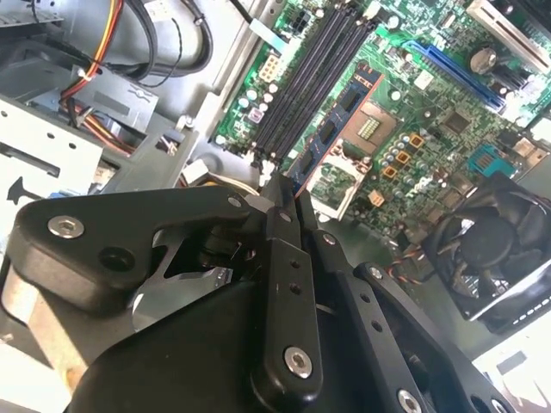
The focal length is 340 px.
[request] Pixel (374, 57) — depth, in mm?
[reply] 280
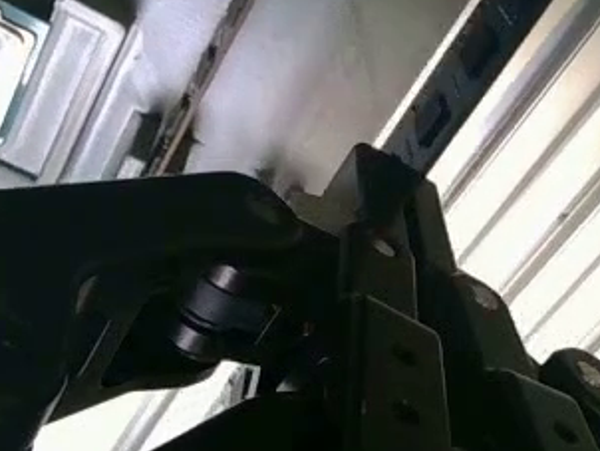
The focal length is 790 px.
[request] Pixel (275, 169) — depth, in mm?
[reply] 223
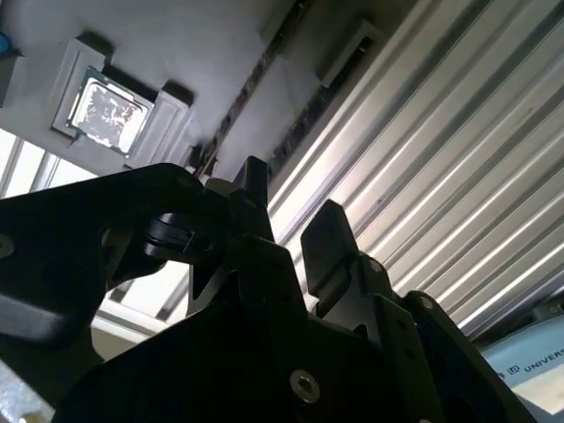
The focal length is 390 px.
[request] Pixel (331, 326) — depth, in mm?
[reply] 86
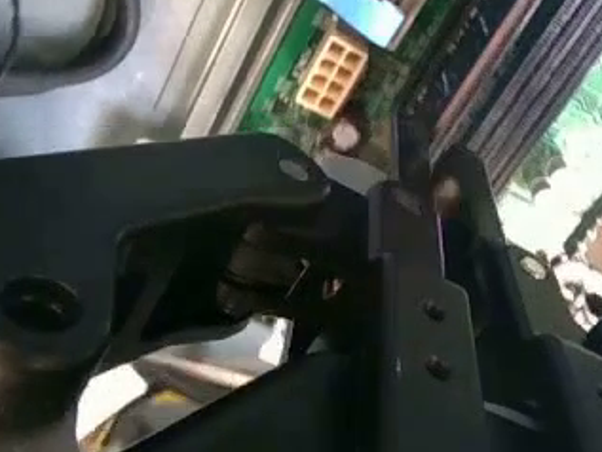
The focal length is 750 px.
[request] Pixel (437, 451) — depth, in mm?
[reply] 70
